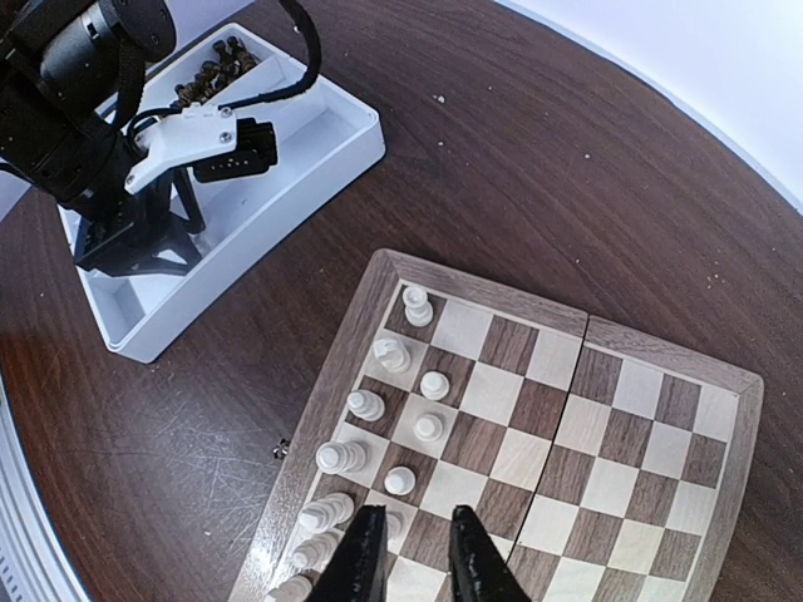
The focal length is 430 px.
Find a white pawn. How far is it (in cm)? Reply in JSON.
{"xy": [366, 404], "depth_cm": 23.4}
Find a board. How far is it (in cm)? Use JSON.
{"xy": [597, 442], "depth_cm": 22.1}
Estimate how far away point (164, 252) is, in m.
0.282
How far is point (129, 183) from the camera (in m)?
0.212
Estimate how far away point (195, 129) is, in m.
0.219
